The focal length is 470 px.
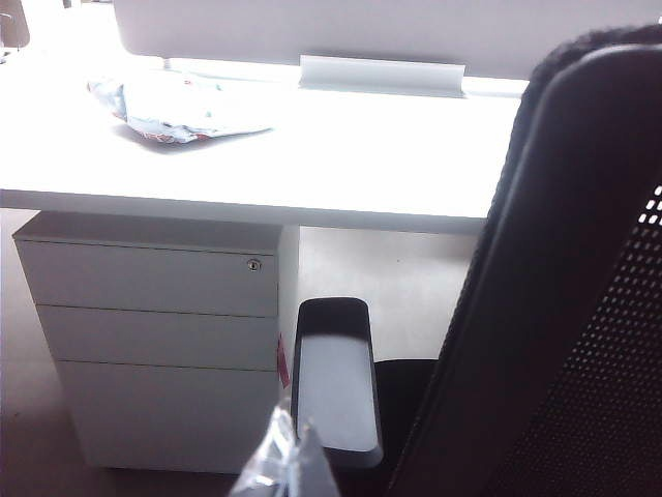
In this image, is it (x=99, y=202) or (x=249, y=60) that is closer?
(x=99, y=202)

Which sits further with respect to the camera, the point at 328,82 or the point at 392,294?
the point at 392,294

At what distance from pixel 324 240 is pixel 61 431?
1099 millimetres

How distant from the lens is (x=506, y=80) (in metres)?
1.134

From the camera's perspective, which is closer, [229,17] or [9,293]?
[229,17]

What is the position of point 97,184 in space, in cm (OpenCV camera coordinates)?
(-28.5, -7.7, 55.6)

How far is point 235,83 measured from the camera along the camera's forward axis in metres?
1.053

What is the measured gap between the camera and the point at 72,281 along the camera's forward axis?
31.48 inches

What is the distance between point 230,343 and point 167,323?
119 millimetres

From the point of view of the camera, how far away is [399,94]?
1050 millimetres

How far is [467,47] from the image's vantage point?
3.578 feet

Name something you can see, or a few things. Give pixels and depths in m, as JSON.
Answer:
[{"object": "table", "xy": [342, 165], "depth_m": 0.658}]

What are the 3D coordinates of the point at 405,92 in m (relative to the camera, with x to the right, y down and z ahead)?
(0.149, -0.355, 1.063)

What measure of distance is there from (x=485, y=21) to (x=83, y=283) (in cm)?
98.4

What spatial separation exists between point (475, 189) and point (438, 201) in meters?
0.068

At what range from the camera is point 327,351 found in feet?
1.814

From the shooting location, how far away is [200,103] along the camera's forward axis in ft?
2.377

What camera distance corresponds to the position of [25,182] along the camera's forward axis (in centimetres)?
55.1
